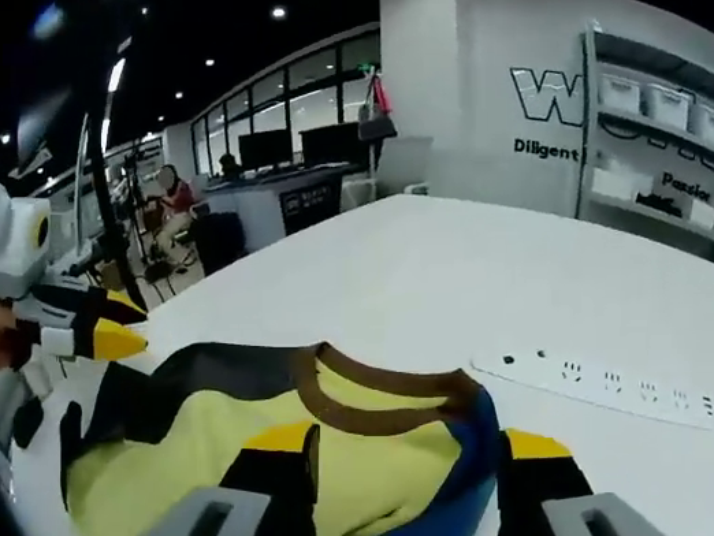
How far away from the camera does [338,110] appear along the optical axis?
10.612 ft

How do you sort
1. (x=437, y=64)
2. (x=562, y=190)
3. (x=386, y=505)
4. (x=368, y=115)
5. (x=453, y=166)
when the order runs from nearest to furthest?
(x=386, y=505) → (x=562, y=190) → (x=453, y=166) → (x=437, y=64) → (x=368, y=115)

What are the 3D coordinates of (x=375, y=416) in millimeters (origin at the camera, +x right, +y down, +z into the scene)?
(11, 104, 184)

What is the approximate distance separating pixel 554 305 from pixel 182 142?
6.949 meters

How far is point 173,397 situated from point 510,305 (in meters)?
0.361

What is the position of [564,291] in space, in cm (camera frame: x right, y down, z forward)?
(26.4, 2.5, 30.0)

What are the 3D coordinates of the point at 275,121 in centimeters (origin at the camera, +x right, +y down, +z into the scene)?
(-132.6, -228.3, 395.1)

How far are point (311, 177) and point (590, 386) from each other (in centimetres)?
208.3

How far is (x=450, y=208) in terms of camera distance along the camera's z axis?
71.0 centimetres

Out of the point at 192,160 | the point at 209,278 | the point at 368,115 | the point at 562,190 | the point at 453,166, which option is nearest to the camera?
the point at 209,278

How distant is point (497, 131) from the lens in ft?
6.405

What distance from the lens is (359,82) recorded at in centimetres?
295.4

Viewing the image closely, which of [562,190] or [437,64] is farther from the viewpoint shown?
[437,64]

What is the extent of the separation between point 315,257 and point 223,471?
0.369 m

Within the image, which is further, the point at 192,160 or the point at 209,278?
the point at 192,160

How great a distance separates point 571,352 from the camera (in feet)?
0.680

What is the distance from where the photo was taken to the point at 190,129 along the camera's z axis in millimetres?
5110

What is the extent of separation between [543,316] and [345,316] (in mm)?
221

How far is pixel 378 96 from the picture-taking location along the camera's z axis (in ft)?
6.812

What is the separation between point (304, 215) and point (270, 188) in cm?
33.8

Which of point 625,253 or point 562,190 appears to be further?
point 562,190

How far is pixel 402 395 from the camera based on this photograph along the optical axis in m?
0.197

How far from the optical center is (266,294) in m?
0.386
